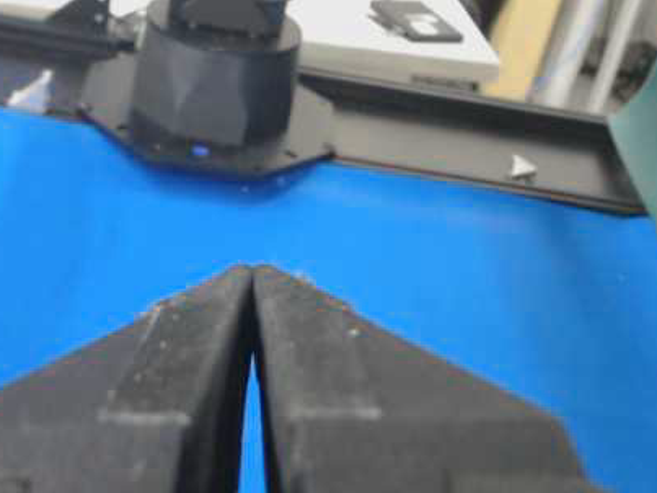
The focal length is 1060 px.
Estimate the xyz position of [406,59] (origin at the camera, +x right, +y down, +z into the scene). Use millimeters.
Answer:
(88, -211, 1204)

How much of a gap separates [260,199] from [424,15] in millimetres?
615

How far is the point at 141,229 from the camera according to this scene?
0.695m

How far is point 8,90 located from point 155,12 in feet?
0.472

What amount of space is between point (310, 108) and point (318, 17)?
41.0 centimetres

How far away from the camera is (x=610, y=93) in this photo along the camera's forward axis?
2.898 meters

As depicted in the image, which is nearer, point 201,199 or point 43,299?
point 43,299

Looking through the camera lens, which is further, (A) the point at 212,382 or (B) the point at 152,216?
(B) the point at 152,216

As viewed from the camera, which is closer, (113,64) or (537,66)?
(113,64)

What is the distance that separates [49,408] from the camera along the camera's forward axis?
0.091m

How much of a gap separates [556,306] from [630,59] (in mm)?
2536

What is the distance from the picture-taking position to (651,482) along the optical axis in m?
0.600

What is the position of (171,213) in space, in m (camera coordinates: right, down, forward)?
(-0.107, -0.023, 0.720)

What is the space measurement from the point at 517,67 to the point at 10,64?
7.035 ft

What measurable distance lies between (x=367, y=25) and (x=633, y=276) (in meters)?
0.572

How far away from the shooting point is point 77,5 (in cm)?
94.4

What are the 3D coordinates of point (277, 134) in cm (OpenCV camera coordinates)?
(-3.8, -8.5, 80.6)

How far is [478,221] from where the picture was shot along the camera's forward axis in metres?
0.797

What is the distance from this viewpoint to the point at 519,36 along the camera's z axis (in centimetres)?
279.6

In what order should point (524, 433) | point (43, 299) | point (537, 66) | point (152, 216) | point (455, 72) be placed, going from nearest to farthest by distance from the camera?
point (524, 433), point (43, 299), point (152, 216), point (455, 72), point (537, 66)

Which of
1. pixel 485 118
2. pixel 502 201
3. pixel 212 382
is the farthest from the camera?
pixel 485 118

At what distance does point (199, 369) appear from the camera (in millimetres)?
105

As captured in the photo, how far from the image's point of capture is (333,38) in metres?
1.189
